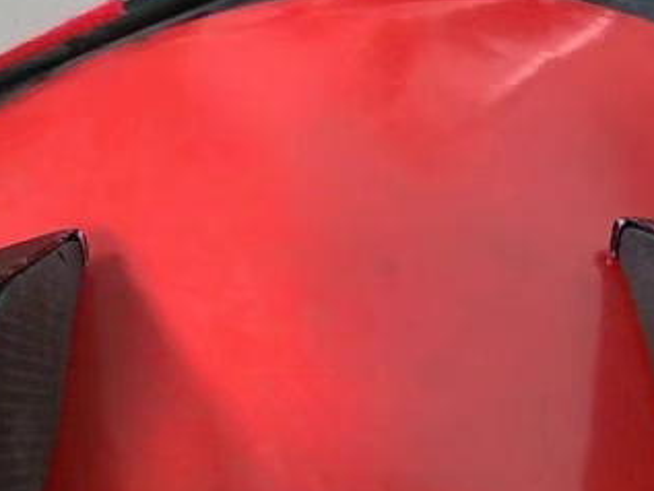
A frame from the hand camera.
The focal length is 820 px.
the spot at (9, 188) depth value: 108 mm
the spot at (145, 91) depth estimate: 117 mm
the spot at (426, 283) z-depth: 107 mm
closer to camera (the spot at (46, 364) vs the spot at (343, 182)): The spot at (46, 364)
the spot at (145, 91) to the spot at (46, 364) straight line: 46 mm
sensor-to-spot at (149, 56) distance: 122 mm
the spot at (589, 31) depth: 126 mm
